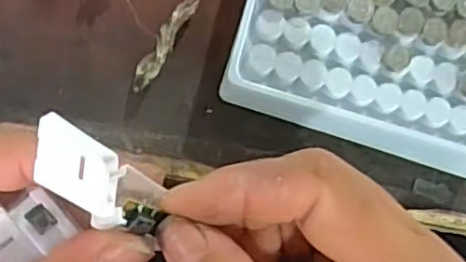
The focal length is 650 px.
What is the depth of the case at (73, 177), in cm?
17.4
